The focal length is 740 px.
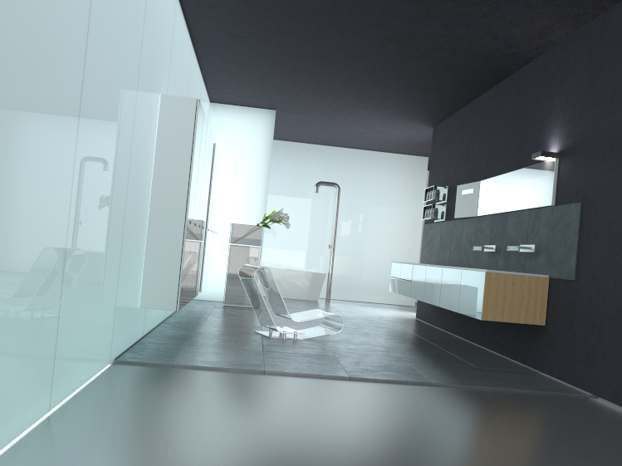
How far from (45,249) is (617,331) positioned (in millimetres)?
4855

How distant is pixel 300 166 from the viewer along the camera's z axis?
18.2 meters

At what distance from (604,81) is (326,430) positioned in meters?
4.68

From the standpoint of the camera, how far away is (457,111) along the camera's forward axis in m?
12.8

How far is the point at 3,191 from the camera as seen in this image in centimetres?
332

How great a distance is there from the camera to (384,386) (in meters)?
6.39

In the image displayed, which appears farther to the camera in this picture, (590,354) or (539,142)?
(539,142)

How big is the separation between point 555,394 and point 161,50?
16.8 feet

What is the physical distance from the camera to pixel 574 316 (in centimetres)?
733

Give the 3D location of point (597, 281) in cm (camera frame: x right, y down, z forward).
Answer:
(274, 46, 690)

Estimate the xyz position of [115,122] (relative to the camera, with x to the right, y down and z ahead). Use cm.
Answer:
(-145, -82, 560)

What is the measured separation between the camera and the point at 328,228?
716 inches

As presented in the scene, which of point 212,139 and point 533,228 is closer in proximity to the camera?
point 533,228

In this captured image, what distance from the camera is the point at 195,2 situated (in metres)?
8.44

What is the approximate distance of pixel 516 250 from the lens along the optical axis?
28.2 ft

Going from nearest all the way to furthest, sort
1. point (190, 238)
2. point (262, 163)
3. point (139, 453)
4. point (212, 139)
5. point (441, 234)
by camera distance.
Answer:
point (139, 453) → point (190, 238) → point (212, 139) → point (441, 234) → point (262, 163)

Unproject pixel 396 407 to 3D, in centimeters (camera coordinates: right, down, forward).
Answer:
(65, 132, 552)

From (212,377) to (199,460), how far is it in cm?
240

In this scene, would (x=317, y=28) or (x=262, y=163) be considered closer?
(x=317, y=28)

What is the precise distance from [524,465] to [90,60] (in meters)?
3.56

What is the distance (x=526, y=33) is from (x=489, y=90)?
276 centimetres

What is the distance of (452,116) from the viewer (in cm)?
1310

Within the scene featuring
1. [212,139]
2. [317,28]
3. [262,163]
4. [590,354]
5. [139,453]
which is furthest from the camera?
[262,163]
